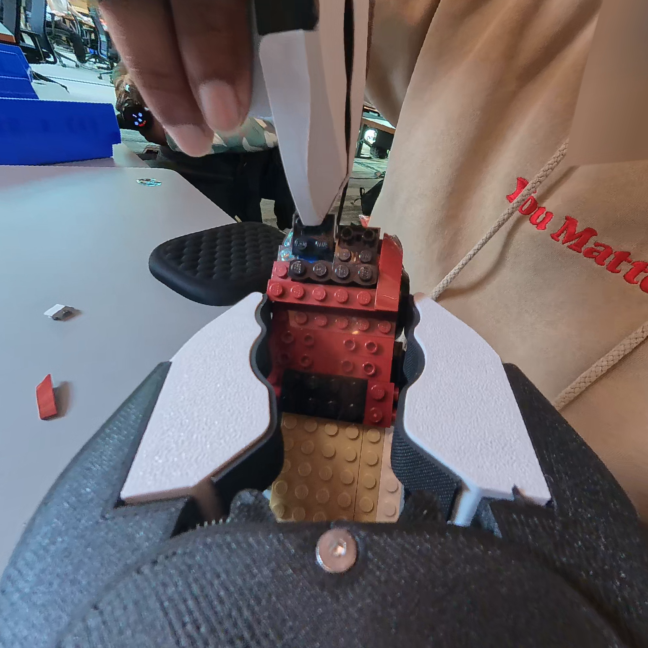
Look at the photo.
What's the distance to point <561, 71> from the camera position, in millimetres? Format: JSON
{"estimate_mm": 205}
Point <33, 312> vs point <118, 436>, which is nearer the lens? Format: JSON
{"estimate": "point <118, 436>"}
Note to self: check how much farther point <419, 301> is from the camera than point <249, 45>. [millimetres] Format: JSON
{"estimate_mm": 26}
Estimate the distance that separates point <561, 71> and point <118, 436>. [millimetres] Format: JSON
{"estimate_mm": 298}
